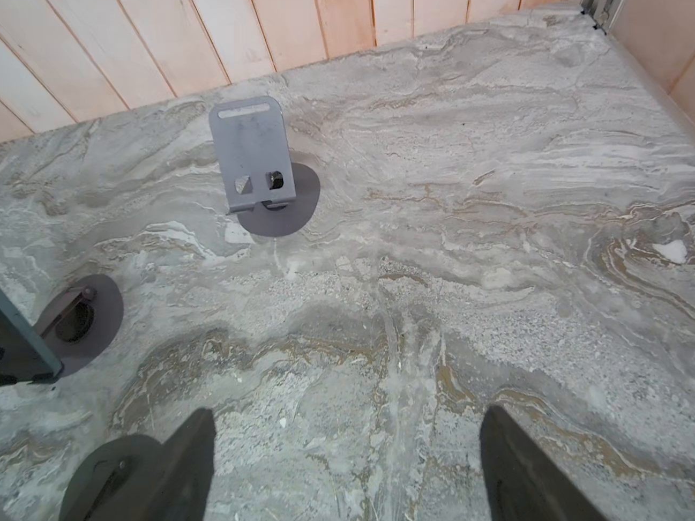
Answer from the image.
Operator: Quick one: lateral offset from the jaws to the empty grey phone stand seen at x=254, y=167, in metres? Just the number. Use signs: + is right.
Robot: -0.082
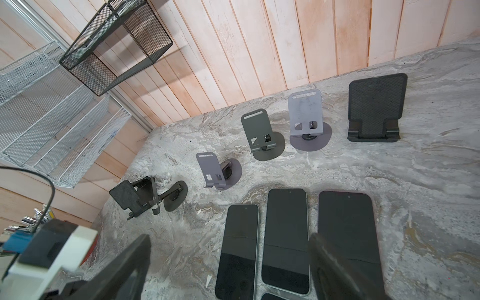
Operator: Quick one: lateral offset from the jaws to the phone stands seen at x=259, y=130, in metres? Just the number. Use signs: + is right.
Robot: 0.060
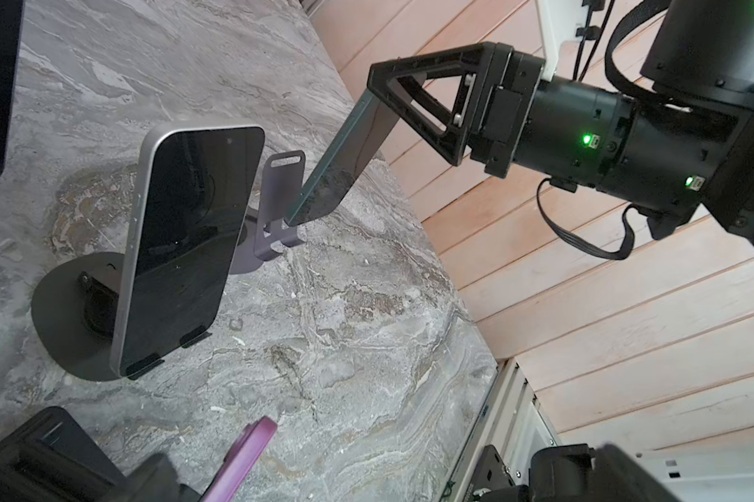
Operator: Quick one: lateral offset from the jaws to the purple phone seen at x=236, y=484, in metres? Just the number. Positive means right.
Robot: -0.052
